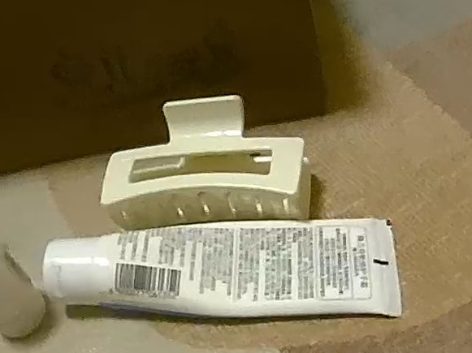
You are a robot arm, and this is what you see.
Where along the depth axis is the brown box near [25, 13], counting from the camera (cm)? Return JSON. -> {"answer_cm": 24.3}
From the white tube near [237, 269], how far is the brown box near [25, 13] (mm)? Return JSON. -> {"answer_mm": 141}
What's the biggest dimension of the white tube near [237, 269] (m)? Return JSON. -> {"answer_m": 0.140}
